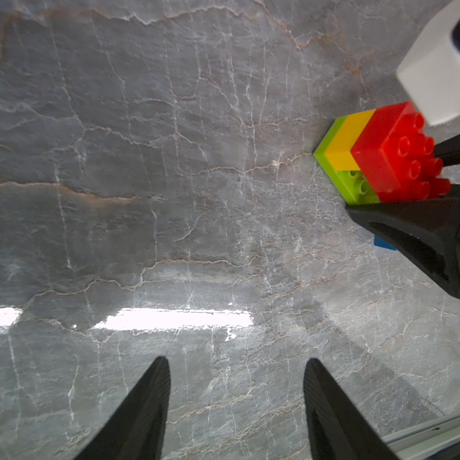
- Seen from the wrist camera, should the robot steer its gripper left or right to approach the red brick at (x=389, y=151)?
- Right.
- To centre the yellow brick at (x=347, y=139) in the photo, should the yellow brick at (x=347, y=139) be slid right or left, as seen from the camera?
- Left.
